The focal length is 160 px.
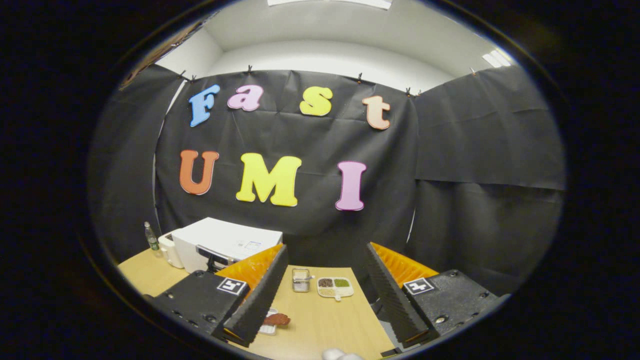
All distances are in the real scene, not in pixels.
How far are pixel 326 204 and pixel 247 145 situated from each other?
23.79 inches

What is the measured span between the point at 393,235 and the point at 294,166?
772 millimetres

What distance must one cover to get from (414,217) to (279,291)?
2.951ft

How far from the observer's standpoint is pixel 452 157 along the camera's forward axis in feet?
2.13

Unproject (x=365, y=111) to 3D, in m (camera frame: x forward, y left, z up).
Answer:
(0.912, -0.271, 0.526)

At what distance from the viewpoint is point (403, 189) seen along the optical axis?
913 mm

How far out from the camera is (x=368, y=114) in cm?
90.7

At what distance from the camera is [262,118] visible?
0.84 metres

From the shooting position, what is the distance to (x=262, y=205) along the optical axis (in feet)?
2.79

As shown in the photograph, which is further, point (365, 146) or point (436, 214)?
point (365, 146)

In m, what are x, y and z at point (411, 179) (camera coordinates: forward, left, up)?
(0.924, -0.569, 0.029)

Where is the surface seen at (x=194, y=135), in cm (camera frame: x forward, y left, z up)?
(76.6, 86.4, 36.9)

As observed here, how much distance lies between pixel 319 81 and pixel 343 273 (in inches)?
52.73

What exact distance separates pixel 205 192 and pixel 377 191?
1.06m

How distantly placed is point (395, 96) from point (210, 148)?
134.9 centimetres

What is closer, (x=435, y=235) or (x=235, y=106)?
(x=435, y=235)

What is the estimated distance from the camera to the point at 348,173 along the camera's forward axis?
0.88 meters

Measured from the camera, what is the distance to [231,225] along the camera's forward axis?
668mm

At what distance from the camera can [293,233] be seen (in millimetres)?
864

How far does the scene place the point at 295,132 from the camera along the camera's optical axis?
0.88 meters

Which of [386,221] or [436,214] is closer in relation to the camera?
[436,214]
